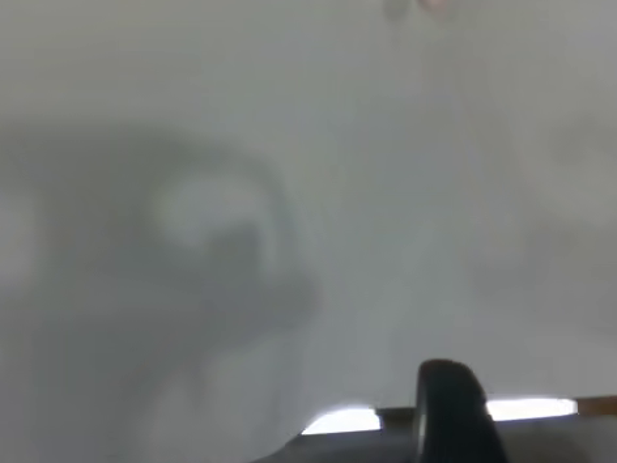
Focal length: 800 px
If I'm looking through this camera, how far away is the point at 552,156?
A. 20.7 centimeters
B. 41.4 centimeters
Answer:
B. 41.4 centimeters
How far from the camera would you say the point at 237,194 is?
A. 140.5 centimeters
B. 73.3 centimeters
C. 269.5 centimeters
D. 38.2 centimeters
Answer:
D. 38.2 centimeters
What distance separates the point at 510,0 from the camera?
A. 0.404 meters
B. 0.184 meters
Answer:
A. 0.404 meters
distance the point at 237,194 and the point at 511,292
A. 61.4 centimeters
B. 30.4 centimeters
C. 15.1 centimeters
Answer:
C. 15.1 centimeters
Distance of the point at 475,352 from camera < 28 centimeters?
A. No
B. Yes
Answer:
A. No
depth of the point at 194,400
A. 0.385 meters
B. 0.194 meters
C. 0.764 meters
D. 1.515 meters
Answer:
A. 0.385 meters
